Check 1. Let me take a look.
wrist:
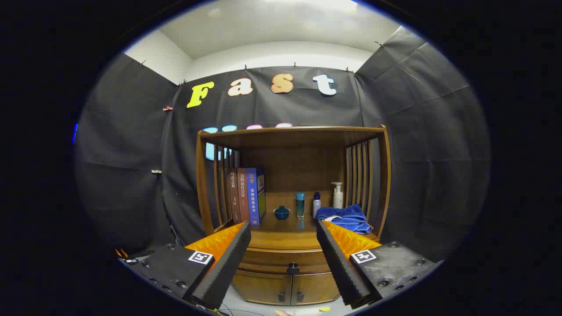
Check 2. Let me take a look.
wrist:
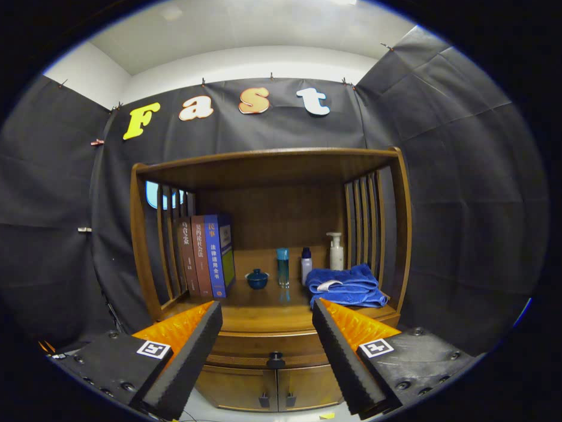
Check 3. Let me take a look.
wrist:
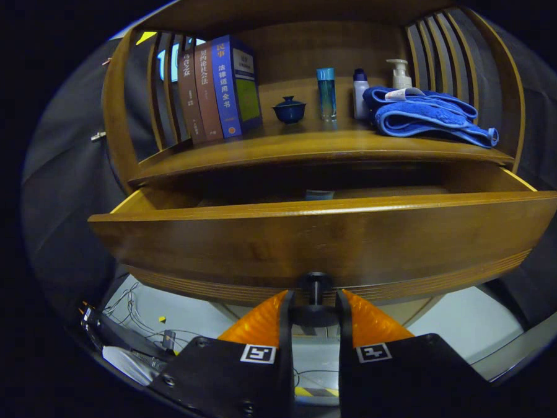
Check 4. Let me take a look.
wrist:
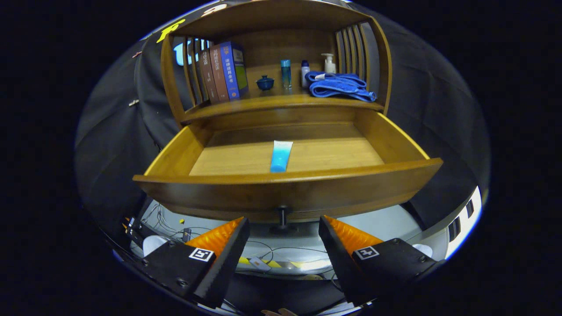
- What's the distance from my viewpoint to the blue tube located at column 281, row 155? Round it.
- 32 cm
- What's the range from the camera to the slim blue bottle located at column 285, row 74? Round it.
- 44 cm
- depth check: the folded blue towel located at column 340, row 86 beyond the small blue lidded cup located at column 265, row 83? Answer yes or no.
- no
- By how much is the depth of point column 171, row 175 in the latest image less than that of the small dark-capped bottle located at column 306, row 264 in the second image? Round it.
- 33 cm
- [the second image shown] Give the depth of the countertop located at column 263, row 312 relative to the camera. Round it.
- 39 cm
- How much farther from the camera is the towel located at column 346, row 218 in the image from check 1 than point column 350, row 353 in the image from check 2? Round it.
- 35 cm
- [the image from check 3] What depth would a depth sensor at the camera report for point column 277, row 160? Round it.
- 19 cm
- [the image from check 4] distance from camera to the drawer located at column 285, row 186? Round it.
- 14 cm
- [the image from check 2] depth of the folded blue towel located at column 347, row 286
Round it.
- 40 cm
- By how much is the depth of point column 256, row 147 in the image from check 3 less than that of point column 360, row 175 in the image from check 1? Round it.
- 27 cm
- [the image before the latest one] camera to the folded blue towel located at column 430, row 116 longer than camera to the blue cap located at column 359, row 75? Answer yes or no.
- no
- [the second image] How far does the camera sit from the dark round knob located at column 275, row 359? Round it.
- 28 cm
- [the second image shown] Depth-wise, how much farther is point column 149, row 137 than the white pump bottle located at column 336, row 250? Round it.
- 46 cm
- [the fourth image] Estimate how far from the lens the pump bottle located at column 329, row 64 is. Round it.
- 40 cm
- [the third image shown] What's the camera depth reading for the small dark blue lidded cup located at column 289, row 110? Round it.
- 38 cm
